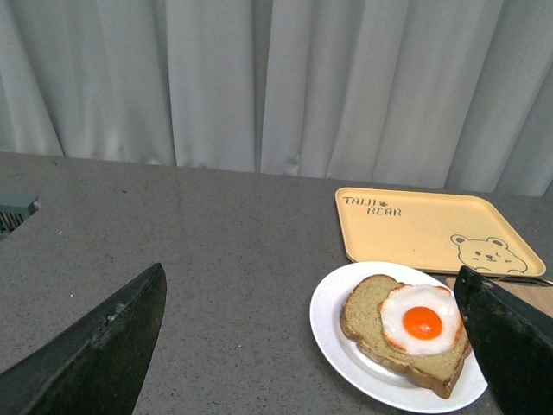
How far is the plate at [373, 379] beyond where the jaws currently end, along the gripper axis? 5.4in
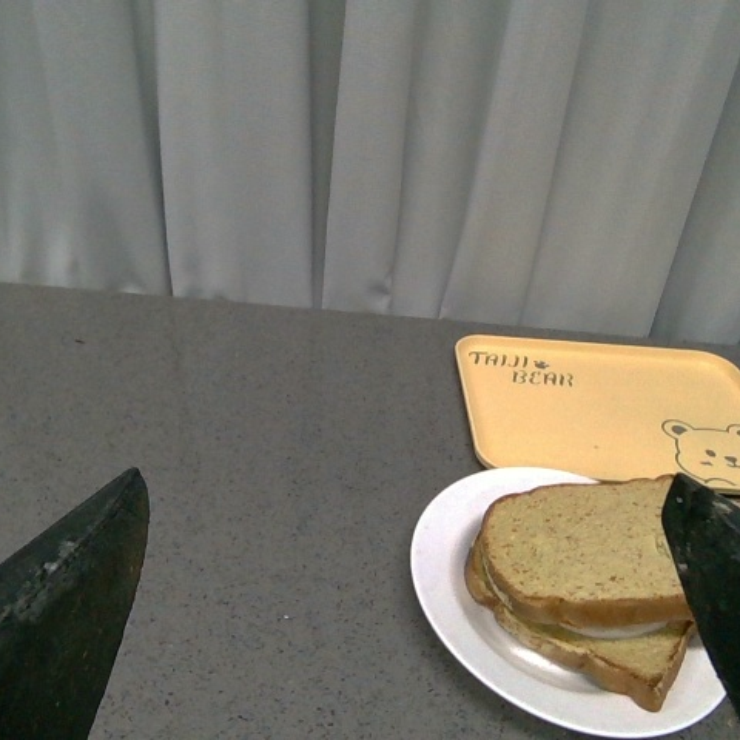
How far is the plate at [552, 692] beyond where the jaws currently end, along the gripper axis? 5.0in
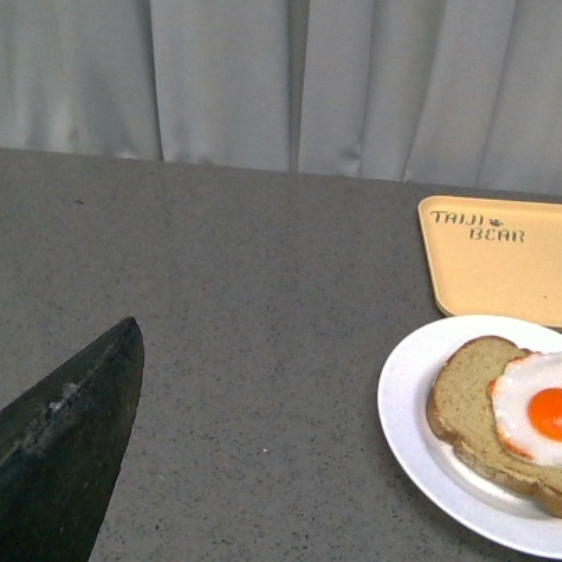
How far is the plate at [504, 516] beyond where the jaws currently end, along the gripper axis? 5.1in
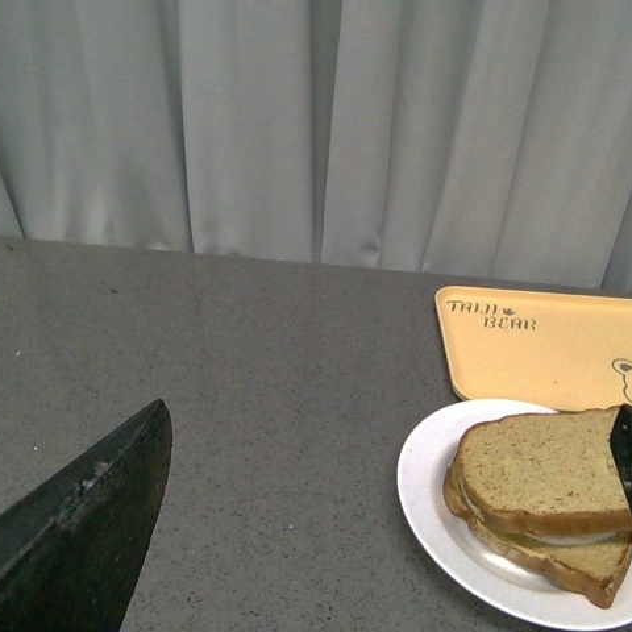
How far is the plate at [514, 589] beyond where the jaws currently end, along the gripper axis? 5.0in
